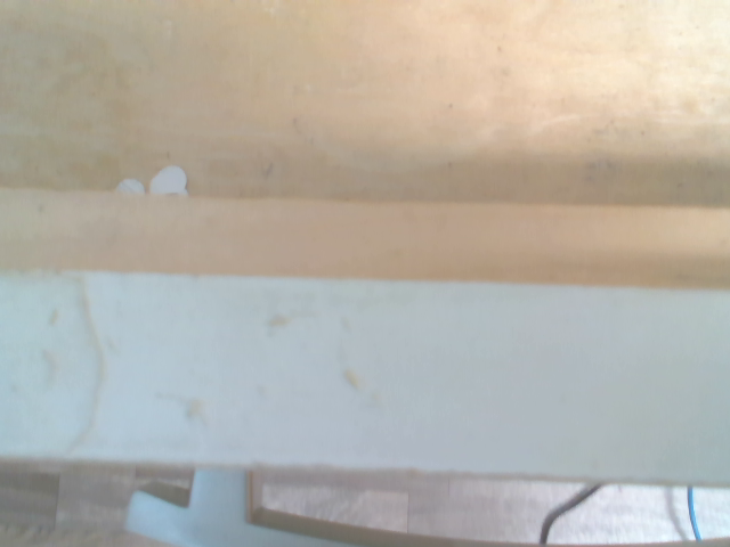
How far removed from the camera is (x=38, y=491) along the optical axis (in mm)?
894

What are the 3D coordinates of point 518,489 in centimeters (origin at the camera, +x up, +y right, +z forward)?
(-27.6, 18.9, 86.4)

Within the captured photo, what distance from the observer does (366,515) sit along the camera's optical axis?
2.853ft

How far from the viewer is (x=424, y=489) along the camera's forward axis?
87.0 cm

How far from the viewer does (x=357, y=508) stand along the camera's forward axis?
0.871 m

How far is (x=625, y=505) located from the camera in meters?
0.856

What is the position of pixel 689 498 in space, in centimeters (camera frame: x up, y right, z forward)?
(-28.3, 39.5, 85.2)

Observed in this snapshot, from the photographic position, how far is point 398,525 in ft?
2.842

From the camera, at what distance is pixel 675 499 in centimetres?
85.5

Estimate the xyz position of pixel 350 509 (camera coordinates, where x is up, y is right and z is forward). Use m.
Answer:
(-0.304, -0.019, 0.871)

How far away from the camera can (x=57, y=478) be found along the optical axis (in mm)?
894

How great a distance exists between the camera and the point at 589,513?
2.811ft
